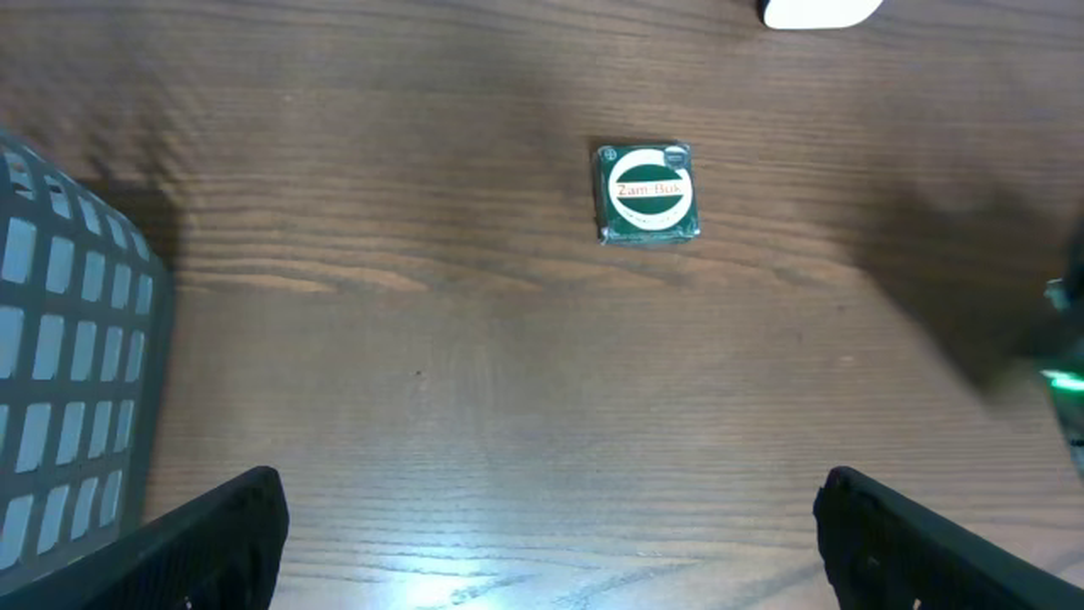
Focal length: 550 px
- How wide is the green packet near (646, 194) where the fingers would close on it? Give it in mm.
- 64 millimetres
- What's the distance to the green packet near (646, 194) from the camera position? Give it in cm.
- 36.1 centimetres
